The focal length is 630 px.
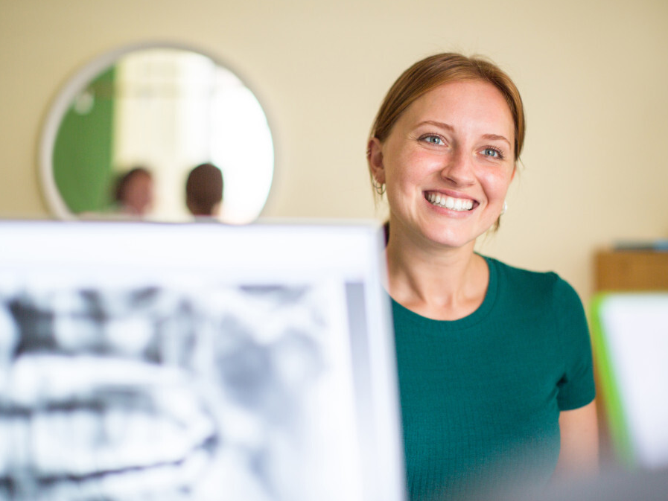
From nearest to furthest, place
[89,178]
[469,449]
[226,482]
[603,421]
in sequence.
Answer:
[226,482], [469,449], [603,421], [89,178]

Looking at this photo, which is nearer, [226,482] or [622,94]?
[226,482]

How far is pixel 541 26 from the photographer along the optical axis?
2803 mm

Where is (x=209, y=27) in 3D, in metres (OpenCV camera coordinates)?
(-0.53, -0.95, 2.64)

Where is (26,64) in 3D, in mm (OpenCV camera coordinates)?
(-1283, -777, 2589)

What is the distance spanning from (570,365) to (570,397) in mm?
57

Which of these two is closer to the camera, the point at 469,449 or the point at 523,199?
the point at 469,449

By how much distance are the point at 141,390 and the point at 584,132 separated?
9.29 feet

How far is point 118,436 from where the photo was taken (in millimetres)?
360

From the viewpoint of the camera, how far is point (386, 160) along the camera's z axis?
43.1 inches

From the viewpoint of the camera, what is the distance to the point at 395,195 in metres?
1.03

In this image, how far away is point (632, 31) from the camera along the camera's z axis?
2.85 meters

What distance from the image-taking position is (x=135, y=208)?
2.62 m

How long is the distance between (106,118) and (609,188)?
2231mm

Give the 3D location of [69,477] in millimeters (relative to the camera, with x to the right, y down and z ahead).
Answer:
(-150, 129, 354)

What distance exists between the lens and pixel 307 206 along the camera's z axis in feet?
8.84

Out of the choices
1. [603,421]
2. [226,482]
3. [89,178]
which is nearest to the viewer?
[226,482]

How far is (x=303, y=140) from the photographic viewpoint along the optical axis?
269cm

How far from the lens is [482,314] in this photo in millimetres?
1007

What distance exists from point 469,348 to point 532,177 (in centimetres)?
202

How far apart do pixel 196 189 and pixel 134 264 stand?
7.38ft
